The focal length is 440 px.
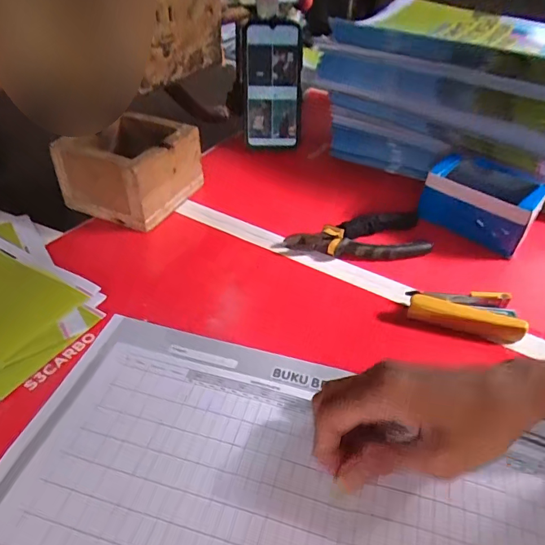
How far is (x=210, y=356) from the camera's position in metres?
0.36

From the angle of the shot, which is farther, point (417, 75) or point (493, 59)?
point (417, 75)

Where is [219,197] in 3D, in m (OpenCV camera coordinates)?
(-0.081, -0.114, 0.675)

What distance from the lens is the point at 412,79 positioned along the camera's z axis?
573 mm

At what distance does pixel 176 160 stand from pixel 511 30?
0.50 m

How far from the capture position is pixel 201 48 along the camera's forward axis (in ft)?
1.17

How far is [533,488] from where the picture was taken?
0.954ft

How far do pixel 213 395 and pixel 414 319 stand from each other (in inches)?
7.56

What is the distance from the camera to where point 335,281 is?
44.9cm

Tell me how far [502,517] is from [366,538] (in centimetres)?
8.8

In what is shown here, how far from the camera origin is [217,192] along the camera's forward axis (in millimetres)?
672

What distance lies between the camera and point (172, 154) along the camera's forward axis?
1.609 ft

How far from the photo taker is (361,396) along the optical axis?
0.27m

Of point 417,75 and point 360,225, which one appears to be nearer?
point 360,225

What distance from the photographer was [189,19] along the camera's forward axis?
335mm

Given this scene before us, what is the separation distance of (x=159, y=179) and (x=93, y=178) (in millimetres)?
73

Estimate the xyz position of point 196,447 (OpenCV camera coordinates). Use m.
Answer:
(-0.053, 0.121, 0.304)

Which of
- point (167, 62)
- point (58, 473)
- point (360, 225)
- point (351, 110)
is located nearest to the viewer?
point (58, 473)

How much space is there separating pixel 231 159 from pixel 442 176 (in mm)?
309

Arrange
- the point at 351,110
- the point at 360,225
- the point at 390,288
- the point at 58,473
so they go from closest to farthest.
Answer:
the point at 58,473 → the point at 390,288 → the point at 360,225 → the point at 351,110

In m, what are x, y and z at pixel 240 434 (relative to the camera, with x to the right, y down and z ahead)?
(-0.023, 0.115, 0.313)

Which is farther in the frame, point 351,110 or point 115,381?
point 351,110

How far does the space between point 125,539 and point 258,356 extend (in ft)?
0.51
